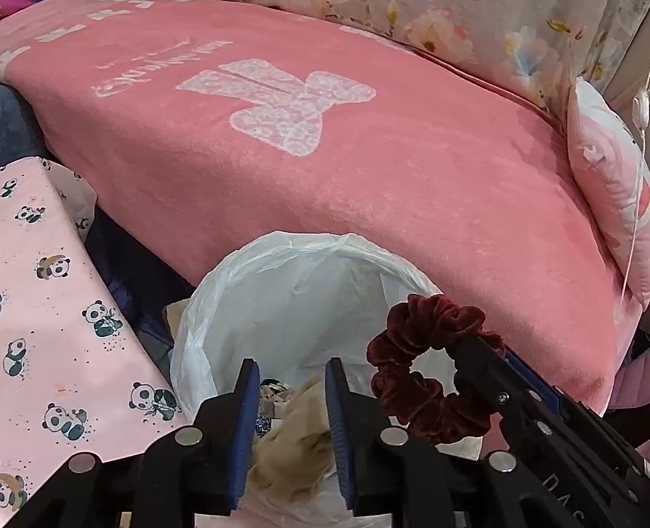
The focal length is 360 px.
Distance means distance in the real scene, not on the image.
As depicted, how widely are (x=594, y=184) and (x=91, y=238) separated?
90.7 centimetres

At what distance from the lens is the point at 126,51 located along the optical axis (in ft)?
1.534

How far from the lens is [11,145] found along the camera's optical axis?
0.485m

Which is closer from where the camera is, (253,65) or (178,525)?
(178,525)

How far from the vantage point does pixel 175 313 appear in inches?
20.40

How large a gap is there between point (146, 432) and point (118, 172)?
38.1 centimetres

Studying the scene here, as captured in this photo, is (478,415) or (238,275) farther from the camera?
(238,275)

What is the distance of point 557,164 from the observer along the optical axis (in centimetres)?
58.7

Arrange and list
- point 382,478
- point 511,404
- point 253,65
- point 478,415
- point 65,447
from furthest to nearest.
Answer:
point 253,65
point 65,447
point 478,415
point 511,404
point 382,478

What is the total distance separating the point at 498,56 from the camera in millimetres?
697

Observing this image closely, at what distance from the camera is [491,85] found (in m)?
0.756

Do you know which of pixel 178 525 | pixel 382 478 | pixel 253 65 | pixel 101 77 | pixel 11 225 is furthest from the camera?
pixel 253 65

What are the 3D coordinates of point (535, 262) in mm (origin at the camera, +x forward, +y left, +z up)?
(384, -257, 4)

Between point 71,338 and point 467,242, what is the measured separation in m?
0.387

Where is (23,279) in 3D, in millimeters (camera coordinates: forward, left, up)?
(238, 270, -12)

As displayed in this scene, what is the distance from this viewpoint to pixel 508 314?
33.8 centimetres

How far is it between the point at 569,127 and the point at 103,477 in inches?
32.02

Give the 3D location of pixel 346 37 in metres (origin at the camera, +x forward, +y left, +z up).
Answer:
(0.726, -0.062, 0.534)

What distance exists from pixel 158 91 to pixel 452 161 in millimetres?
405

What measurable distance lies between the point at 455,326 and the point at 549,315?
261 mm

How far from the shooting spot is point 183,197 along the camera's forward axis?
41.2 centimetres

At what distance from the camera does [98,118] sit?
0.381 meters
